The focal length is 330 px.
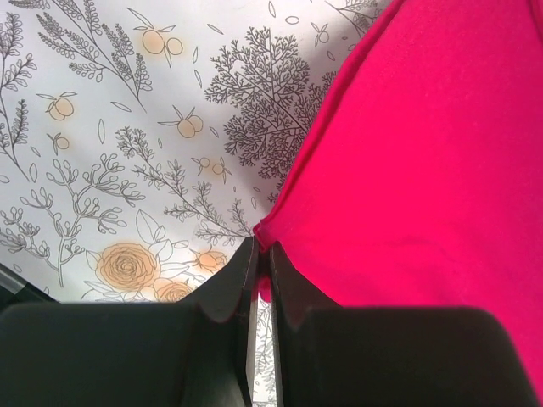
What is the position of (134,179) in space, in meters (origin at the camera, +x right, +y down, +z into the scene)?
(-0.079, -0.017, 0.201)

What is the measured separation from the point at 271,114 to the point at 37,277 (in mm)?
187

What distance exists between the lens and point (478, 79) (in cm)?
19.4

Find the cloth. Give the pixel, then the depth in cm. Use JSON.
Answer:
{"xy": [424, 153], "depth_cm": 19.7}

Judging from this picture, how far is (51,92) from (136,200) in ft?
0.241

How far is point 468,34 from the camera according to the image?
187 mm

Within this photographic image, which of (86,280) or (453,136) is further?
(86,280)

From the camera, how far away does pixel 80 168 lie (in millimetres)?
194

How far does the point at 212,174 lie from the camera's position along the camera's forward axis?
0.207 meters

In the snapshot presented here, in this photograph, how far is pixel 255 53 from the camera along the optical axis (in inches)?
7.19

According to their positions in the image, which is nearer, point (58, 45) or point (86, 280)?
point (58, 45)

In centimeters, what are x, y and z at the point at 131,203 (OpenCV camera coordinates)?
(-8.3, -0.2, 20.8)

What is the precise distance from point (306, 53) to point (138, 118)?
10.2 cm

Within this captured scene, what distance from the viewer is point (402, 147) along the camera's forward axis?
19.3 cm

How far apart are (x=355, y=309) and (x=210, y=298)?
53 mm

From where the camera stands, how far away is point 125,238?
0.217 metres

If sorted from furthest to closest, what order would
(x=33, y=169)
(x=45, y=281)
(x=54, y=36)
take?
(x=45, y=281) → (x=33, y=169) → (x=54, y=36)

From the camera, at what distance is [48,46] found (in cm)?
16.7
